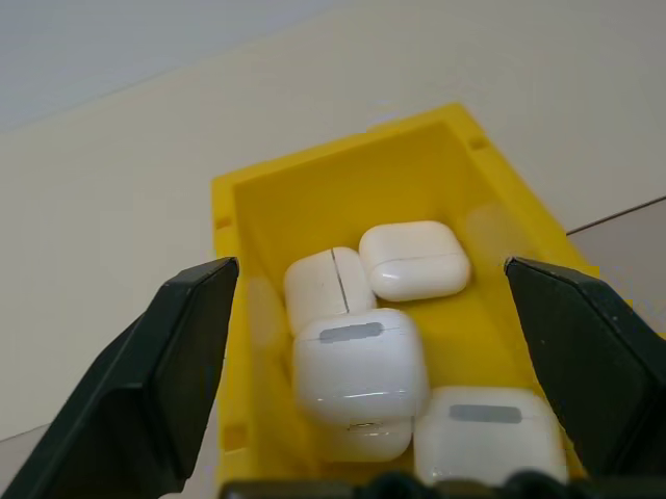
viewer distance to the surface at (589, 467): 7.0 cm
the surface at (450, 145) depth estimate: 17.5 cm
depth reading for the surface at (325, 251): 21.1 cm
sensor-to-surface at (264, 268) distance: 18.8 cm
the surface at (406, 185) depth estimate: 19.7 cm
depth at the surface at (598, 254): 20.0 cm
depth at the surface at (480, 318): 18.3 cm
